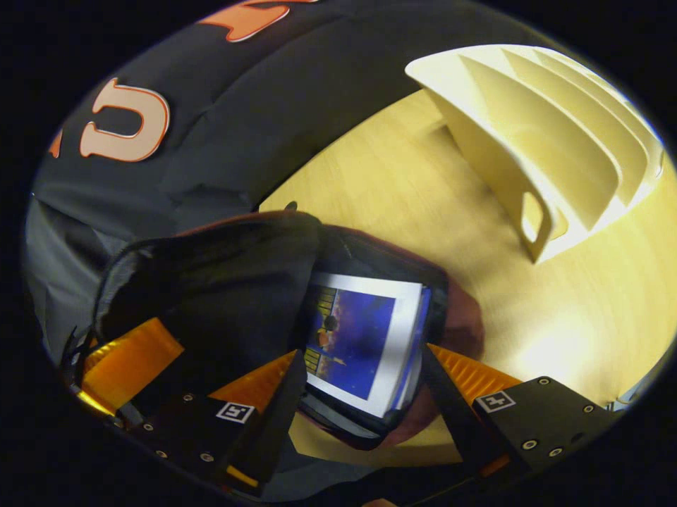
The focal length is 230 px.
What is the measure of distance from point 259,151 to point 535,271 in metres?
0.572

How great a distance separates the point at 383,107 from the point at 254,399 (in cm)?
60.2

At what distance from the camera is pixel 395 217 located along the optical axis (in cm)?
33.9

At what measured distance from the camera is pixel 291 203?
1.787ft

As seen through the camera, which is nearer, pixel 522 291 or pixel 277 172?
pixel 522 291

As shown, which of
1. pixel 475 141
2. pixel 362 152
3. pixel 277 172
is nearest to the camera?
pixel 475 141

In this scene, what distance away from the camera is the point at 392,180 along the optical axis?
363 millimetres

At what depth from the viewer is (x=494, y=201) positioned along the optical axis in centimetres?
24.1

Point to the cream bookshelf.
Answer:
(549,155)

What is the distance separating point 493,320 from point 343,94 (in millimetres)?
521

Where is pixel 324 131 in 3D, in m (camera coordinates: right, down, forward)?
(-0.038, -0.324, 0.460)

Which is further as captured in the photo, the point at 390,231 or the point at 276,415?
the point at 390,231

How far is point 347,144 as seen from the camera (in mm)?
476

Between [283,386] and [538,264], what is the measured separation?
28.3cm

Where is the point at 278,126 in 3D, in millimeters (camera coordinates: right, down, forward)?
(-132, -309, 404)

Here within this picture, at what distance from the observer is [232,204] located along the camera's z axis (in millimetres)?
617

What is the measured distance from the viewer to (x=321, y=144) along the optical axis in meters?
0.500

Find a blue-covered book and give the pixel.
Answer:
[357, 341]

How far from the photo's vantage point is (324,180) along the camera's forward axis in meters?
0.487
